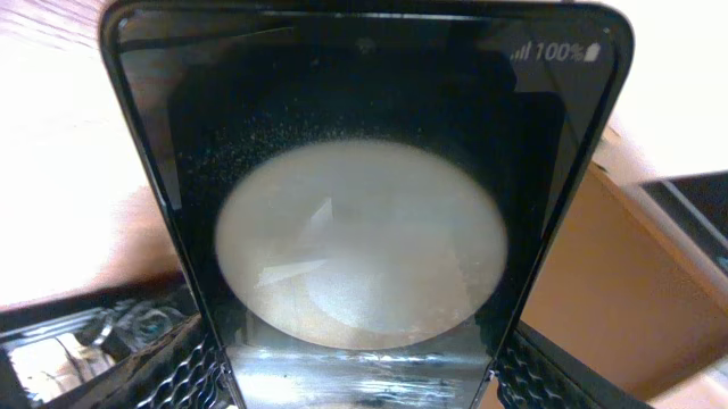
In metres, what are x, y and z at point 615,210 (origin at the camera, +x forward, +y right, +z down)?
(0.887, 0.609, 0.013)

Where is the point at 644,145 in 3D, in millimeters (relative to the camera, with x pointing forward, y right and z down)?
(673, 515, -109)

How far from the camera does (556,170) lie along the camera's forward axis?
0.063 meters

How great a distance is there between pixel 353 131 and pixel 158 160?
0.034 metres

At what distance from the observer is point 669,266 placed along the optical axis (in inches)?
33.63

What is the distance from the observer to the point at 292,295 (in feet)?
0.258

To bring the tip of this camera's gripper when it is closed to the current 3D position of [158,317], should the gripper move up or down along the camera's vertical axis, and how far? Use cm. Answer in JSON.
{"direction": "down", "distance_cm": 13.7}

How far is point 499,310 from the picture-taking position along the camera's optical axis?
8.1 centimetres

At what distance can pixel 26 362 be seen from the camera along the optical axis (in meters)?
0.415

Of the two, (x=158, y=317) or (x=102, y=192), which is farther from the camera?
(x=158, y=317)

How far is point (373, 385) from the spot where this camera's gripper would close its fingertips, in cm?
1.6

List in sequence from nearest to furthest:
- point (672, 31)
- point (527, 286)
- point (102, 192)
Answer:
1. point (527, 286)
2. point (102, 192)
3. point (672, 31)

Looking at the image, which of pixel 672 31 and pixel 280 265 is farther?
pixel 672 31

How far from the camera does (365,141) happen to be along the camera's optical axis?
61mm

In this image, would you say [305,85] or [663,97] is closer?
[305,85]

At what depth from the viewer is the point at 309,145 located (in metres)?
0.062

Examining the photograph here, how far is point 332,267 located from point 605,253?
1.008 m

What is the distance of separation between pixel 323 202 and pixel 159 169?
0.096ft

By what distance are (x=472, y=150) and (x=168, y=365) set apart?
6.8 centimetres

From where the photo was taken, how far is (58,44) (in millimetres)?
194

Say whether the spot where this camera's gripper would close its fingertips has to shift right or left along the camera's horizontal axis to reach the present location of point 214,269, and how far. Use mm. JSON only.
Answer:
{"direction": "left", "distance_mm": 30}

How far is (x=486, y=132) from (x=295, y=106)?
31 millimetres

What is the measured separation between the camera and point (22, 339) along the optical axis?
397 millimetres

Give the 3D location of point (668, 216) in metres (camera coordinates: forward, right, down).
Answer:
(0.862, 0.716, 0.027)

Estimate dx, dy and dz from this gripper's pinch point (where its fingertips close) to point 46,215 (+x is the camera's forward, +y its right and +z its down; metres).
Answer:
(0.199, -0.256, -0.026)

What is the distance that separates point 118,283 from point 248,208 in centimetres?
52.7

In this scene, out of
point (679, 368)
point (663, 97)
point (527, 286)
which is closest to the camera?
point (527, 286)
